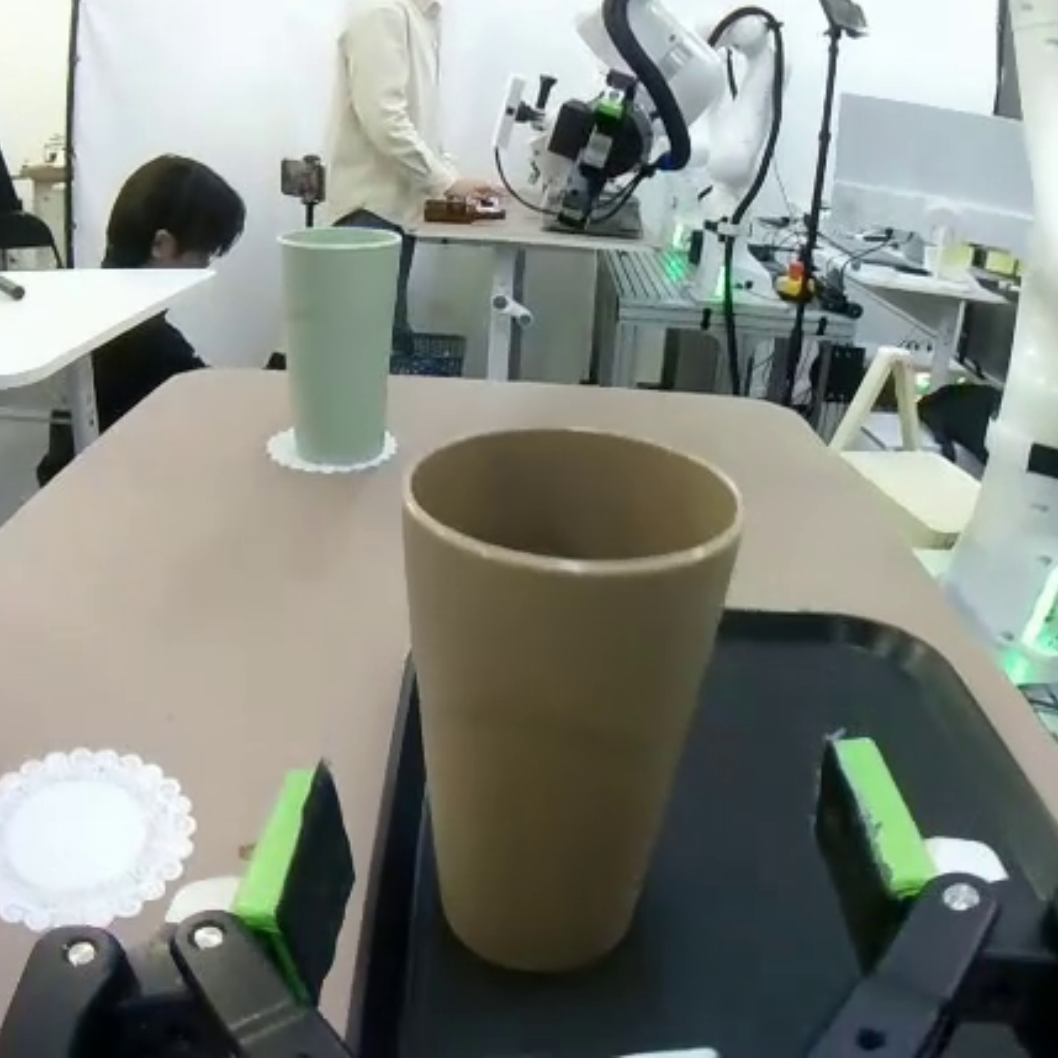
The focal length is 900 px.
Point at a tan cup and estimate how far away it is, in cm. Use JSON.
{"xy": [570, 691], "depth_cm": 20.1}
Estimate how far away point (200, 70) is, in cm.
224.6
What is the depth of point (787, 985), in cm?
25.4
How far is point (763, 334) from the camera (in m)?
2.08
